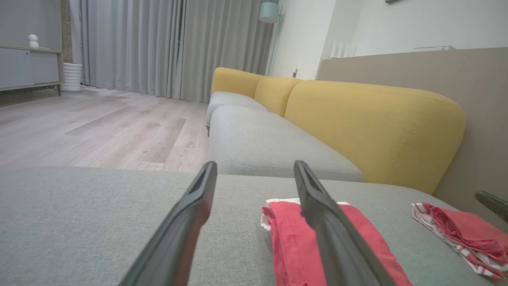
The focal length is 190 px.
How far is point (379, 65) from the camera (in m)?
1.16
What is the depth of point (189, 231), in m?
0.07
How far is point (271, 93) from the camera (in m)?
2.06
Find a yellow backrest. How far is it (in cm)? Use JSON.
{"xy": [394, 127], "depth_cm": 70.7}
